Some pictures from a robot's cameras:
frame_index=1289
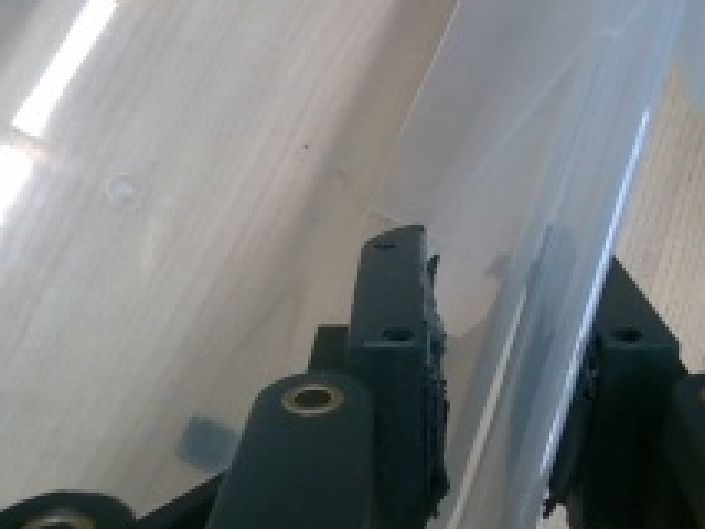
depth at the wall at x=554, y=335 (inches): 3
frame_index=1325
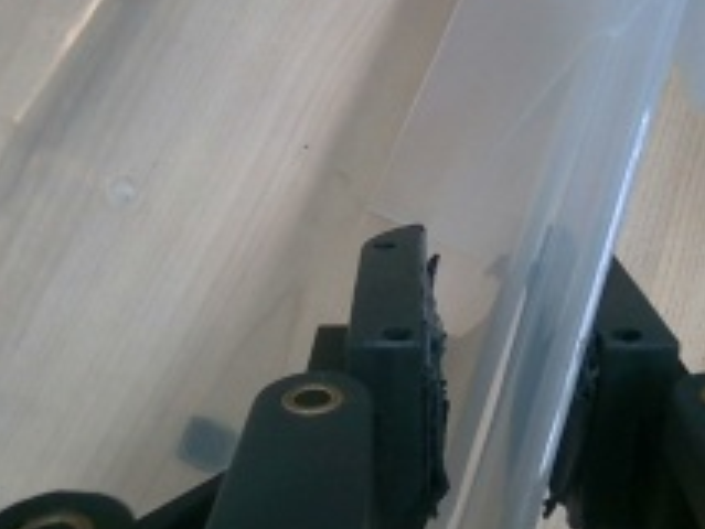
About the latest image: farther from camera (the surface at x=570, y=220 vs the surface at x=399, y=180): surface at x=399, y=180
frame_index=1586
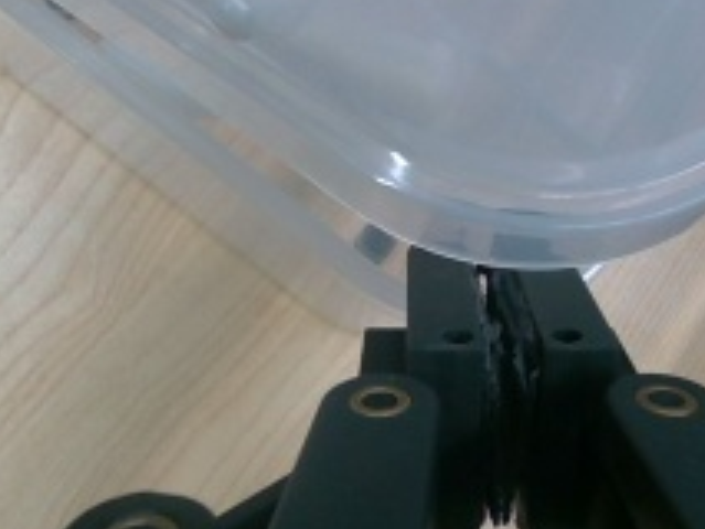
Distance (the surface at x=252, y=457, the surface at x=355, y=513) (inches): 6
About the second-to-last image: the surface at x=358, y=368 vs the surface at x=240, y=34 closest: surface at x=358, y=368
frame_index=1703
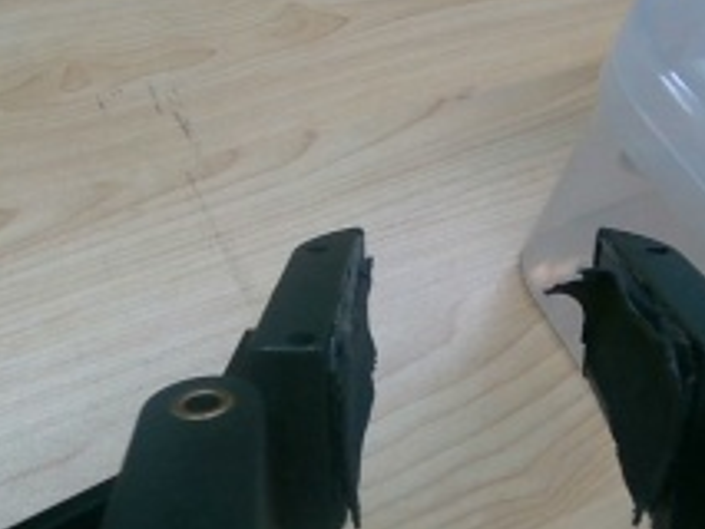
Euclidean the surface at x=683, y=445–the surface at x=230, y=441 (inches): 2
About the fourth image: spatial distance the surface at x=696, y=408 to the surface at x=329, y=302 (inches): 2
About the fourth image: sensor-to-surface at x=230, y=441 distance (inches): 3
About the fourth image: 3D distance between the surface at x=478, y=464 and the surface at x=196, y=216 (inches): 5
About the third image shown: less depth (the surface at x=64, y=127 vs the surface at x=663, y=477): surface at x=663, y=477
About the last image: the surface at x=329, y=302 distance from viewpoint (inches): 4
